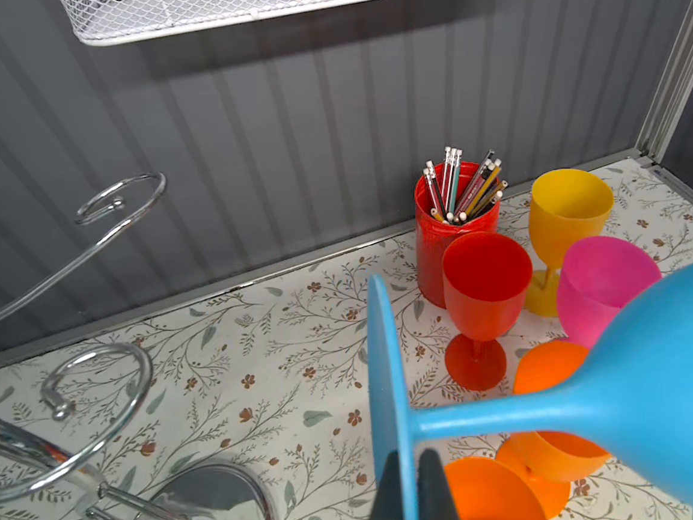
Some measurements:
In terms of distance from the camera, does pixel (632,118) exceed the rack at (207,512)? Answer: yep
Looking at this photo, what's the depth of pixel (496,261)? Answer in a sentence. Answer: I'd say 39.9 cm.
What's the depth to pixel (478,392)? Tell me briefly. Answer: 45.8 cm from the camera.
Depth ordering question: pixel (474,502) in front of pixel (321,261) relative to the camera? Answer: yep
